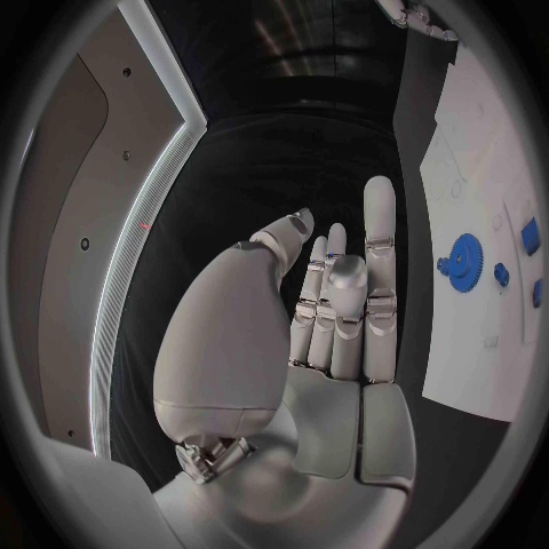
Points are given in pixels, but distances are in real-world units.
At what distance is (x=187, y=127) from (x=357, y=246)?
163.4cm

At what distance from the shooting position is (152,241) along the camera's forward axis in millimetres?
937

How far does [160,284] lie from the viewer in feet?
2.54

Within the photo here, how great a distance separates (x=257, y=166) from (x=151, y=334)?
97.0 cm

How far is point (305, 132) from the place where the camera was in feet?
2.29

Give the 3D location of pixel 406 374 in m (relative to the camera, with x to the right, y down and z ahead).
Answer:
(0.267, 0.164, 0.227)

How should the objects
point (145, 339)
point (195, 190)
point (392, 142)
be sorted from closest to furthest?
point (392, 142) < point (145, 339) < point (195, 190)

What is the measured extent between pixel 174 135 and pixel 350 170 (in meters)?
1.48

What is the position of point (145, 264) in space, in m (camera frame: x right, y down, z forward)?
(-0.961, -0.063, 0.897)

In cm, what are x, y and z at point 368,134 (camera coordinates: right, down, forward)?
(45.2, -55.6, 56.4)

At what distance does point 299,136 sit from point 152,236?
1.17 m

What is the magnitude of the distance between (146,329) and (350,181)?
1.24 meters

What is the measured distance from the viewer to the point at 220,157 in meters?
0.90

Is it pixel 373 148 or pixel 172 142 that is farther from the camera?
pixel 172 142

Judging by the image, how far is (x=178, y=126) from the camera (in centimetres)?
101.6

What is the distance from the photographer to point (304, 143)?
672mm

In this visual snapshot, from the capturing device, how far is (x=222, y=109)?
1.07 metres

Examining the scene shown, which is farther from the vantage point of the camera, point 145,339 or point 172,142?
point 172,142

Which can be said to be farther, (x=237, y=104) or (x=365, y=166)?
(x=237, y=104)

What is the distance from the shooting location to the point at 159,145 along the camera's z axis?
3.076 ft

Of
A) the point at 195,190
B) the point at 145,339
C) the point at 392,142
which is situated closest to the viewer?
the point at 392,142

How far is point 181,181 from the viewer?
1023 mm

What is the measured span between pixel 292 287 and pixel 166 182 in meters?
1.30
